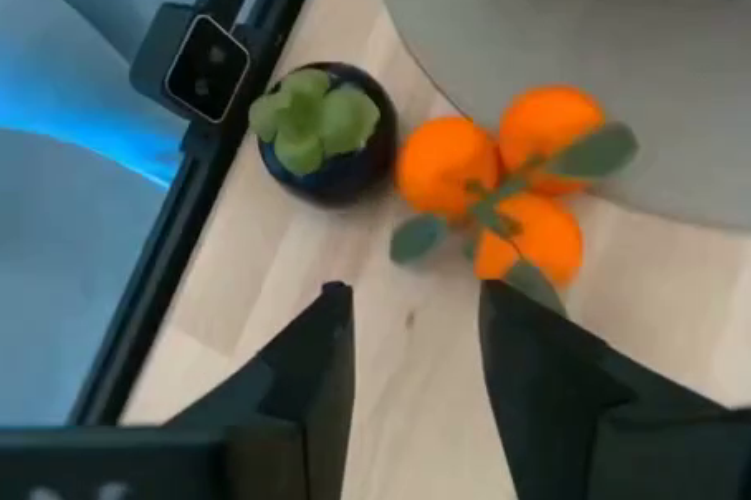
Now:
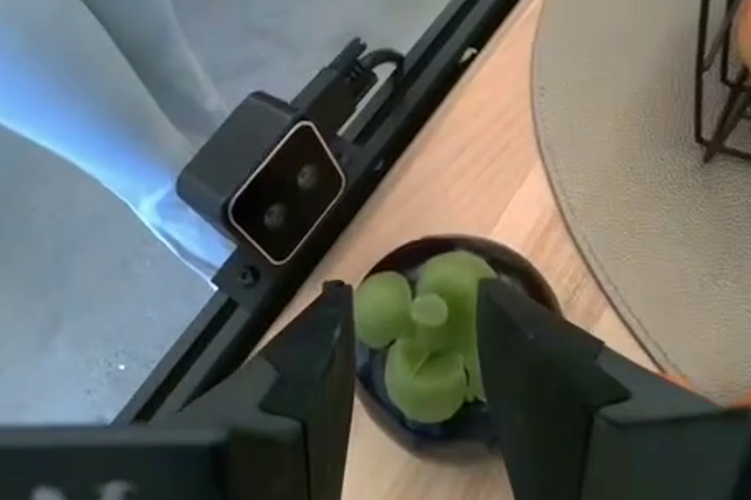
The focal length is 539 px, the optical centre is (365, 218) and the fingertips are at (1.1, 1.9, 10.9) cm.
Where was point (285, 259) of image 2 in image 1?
[220, 118]
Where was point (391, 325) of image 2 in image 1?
[272, 125]
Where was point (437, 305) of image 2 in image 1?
[285, 96]
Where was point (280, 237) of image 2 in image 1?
[211, 102]
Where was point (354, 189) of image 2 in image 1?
[261, 62]
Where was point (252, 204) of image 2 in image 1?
[182, 80]
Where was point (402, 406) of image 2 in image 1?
[292, 168]
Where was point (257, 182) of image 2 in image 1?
[180, 64]
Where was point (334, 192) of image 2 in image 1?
[243, 65]
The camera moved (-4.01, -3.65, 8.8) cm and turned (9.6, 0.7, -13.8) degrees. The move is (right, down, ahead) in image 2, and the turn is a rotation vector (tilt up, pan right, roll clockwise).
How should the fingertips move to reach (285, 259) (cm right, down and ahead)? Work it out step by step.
In image 1: (220, 118)
Lens distortion: small
With the camera's turn undone = (220, 118) rotated by (-9.6, -0.7, 13.8) degrees = (233, 177)
Shift in y = 177 − 259 = -82 px
Pixels from centre = 177 − 218 = -41 px
Depth = (focal length × move down − pixels from centre × move ahead) ÷ shift = (539 × (-3.65) − (-41) × 8.8) ÷ (-82) = (-1967.35 − (-360.8)) ÷ (-82) = -1606.55 ÷ (-82) = 19.6 cm
Right of the camera = (x − centre x) × depth ÷ focal length = (285 − 365) × 19.6 ÷ 539 = -2.9 cm
Down from the camera = (y − centre y) × depth ÷ focal length = (259 − 218) × 19.6 ÷ 539 = 1.5 cm
Offset = (right, down, depth) − fingertips = (-2.9, 1.5, 19.6) − (1.1, 1.9, 10.9) = (-4.0, -0.4, 8.7) cm
Between the fingers? no
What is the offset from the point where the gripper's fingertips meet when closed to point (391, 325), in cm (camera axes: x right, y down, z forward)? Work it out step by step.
In image 1: (272, 125)
Lens distortion: small
With the camera's turn undone = (272, 125) rotated by (-9.6, -0.7, 13.8) degrees = (281, 195)
Shift in y = 195 − 325 = -130 px
Pixels from centre = 195 − 218 = -23 px
Depth = (focal length × move down − pixels from centre × move ahead) ÷ shift = (539 × (-3.65) − (-23) × 8.8) ÷ (-130) = (-1967.35 − (-202.4)) ÷ (-130) = -1764.95 ÷ (-130) = 13.6 cm
Right of the camera = (x − centre x) × depth ÷ focal length = (391 − 365) × 13.6 ÷ 539 = 0.7 cm
Down from the camera = (y − centre y) × depth ÷ focal length = (325 − 218) × 13.6 ÷ 539 = 2.7 cm
Offset = (right, down, depth) − fingertips = (0.7, 2.7, 13.6) − (1.1, 1.9, 10.9) = (-0.4, 0.8, 2.7) cm
Between the fingers? no
